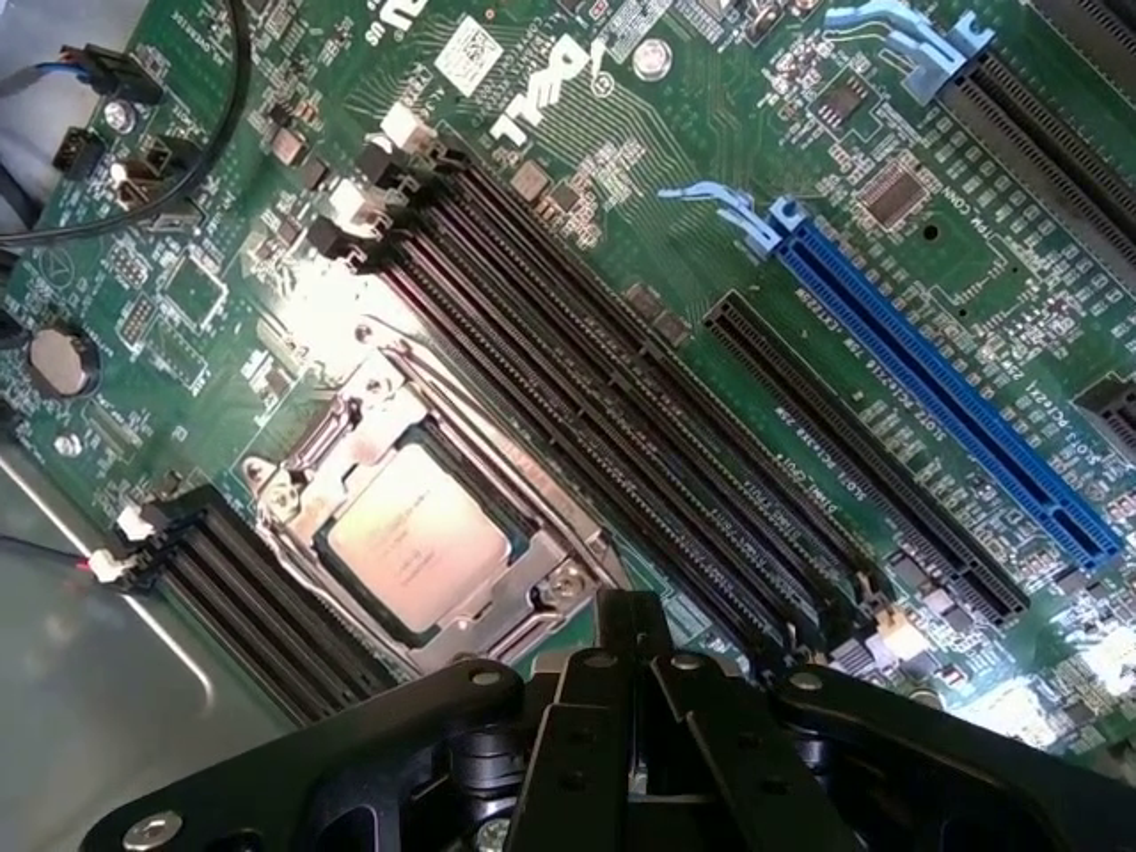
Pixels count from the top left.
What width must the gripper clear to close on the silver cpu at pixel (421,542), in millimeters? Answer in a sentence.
To grasp the silver cpu at pixel (421,542), the gripper must open about 39 millimeters.
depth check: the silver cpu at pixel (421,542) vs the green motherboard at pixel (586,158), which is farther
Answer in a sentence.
Out of the silver cpu at pixel (421,542) and the green motherboard at pixel (586,158), the one further from the camera is the silver cpu.
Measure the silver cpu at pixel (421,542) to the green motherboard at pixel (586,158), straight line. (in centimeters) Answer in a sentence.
Between the silver cpu at pixel (421,542) and the green motherboard at pixel (586,158), the distance is 10.1 centimeters.
